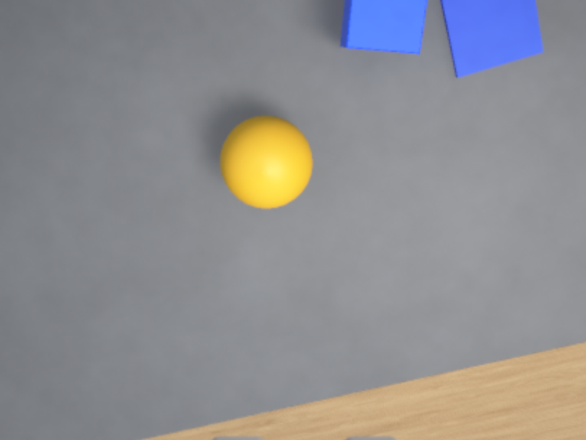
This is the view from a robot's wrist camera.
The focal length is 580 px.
<question>Camera distance of the tile at column 491, row 19?
Options: 0.118 m | 0.206 m | 0.360 m</question>
<answer>0.360 m</answer>
<question>How far is the surface at column 163, row 232 away from the cube at column 384, row 10?
Options: 0.203 m | 0.652 m | 0.364 m</question>
<answer>0.203 m</answer>
<question>Camera-to-cube at column 384, row 10 range?
Options: 0.460 m | 0.322 m</question>
<answer>0.322 m</answer>
<question>How far would I have to move to get from the surface at column 427, row 254 to the tile at column 491, row 19 in a straight line?
Options: 0.088 m | 0.158 m</question>
<answer>0.158 m</answer>
<question>Does the ball at column 266, row 162 lie beyond 0.81 m of the camera?
Options: Yes | No</question>
<answer>No</answer>
<question>How much extra depth does the surface at column 282, row 430 have over the surface at column 163, row 232?
Options: 1.332 m | 0.844 m | 2.104 m</question>
<answer>0.844 m</answer>
<question>Find the distance between the surface at column 342, row 413 and the camera.
Options: 1.236 m | 2.328 m</question>
<answer>1.236 m</answer>
<question>Estimate, in the real 3D scene, the distance from the ball at column 266, row 162 to the surface at column 233, row 140.
Options: 0.014 m | 0.026 m</question>
<answer>0.026 m</answer>
